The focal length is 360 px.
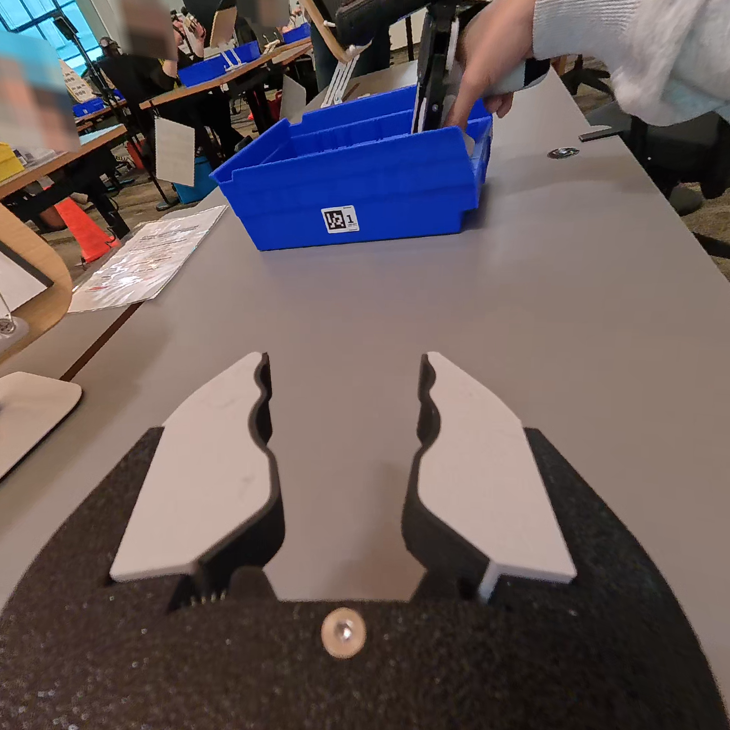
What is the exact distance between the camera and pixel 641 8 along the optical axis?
0.892 feet

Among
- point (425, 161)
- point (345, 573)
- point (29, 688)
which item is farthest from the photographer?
point (425, 161)

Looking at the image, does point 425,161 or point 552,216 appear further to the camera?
point 552,216

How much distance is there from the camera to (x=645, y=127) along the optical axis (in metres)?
0.902

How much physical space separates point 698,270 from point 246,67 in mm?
3470

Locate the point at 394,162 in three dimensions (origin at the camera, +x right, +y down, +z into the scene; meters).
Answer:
(0.025, -0.190, 0.360)

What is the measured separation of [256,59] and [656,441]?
13.385 feet

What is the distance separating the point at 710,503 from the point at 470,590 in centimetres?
18.0

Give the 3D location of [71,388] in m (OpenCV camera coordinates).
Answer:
(-0.302, 0.026, 0.351)

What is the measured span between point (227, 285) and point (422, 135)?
0.266 meters

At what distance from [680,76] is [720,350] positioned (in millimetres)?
210

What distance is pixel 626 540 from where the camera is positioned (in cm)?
6.6

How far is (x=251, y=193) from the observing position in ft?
1.382

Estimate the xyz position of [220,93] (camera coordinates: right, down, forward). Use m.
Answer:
(-1.207, -2.193, 3.025)

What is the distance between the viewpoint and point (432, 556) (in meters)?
0.070

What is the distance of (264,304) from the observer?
1.291ft

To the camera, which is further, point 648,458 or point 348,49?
point 348,49

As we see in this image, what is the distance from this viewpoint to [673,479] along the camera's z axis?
0.186m

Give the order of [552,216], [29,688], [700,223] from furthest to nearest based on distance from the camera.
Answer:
[700,223] > [552,216] > [29,688]

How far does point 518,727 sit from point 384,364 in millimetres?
251

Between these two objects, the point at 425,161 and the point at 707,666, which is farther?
the point at 425,161

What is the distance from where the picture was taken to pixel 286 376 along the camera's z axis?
30.2 centimetres

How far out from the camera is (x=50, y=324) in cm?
28.1
